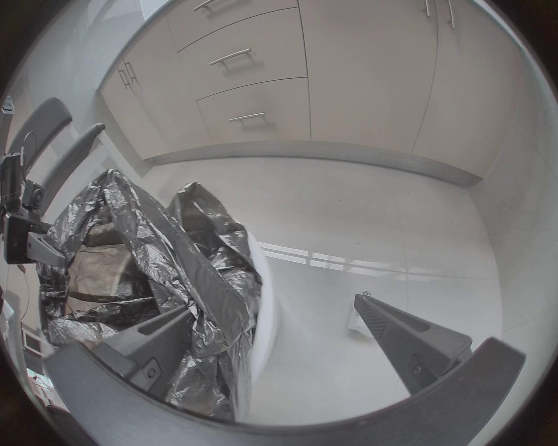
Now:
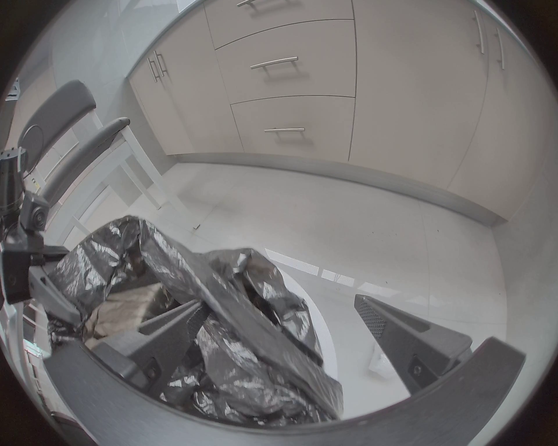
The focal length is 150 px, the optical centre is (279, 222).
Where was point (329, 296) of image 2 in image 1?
[302, 263]
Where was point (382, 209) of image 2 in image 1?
[349, 179]
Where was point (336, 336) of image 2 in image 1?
[313, 300]
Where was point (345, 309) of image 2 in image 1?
[320, 273]
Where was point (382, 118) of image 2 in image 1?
[335, 92]
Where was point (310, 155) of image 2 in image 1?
[275, 138]
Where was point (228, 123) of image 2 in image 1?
[196, 118]
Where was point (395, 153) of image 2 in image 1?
[353, 124]
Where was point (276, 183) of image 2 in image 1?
[247, 169]
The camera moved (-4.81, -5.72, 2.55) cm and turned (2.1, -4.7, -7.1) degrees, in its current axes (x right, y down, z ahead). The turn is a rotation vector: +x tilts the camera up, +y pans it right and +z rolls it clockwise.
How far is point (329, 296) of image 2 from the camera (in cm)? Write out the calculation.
Same point in image 1: (302, 263)
Lens distortion: too large to triangulate
Estimated depth ≈ 33.8 cm
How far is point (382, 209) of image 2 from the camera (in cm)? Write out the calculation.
Same point in image 1: (349, 179)
Lens distortion: too large to triangulate
Estimated depth ≈ 47.7 cm
